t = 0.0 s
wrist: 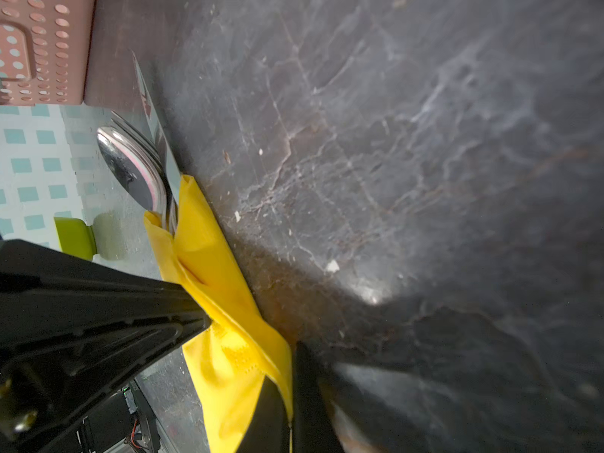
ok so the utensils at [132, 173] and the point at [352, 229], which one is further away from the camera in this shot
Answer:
the utensils at [132, 173]
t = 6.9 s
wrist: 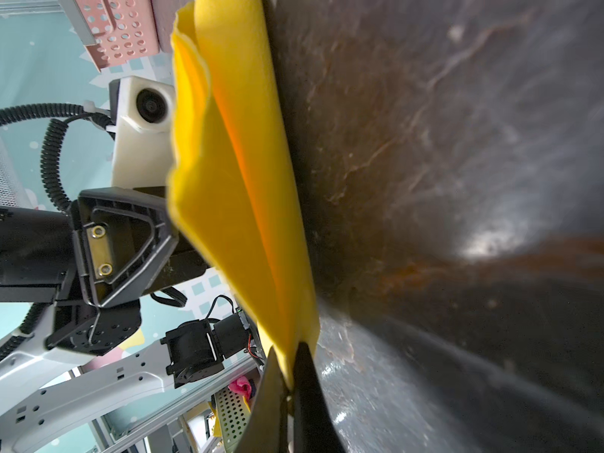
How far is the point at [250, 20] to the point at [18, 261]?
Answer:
0.23 m
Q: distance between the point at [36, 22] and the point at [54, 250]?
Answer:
0.74 m
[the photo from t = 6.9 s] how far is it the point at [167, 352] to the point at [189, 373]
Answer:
0.05 m
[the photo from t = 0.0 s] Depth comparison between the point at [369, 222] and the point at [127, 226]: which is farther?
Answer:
the point at [127, 226]
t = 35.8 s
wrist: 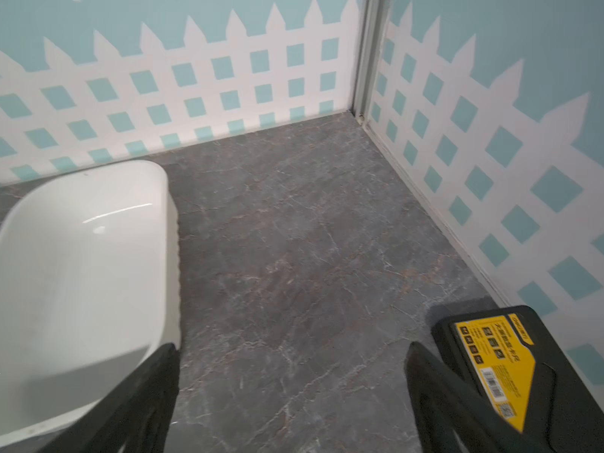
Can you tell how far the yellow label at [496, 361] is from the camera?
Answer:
0.22 m
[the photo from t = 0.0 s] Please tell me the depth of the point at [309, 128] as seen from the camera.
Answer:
0.08 m
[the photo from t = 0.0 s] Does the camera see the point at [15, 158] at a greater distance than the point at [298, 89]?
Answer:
yes
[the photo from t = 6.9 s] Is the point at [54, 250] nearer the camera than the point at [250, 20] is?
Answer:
no
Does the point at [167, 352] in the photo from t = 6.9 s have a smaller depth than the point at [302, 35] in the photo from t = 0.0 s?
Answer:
no
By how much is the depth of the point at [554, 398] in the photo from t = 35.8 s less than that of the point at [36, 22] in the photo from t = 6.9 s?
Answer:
0.36 m
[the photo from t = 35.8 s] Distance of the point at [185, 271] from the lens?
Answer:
0.29 m
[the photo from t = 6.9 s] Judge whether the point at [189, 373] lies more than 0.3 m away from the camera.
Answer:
yes
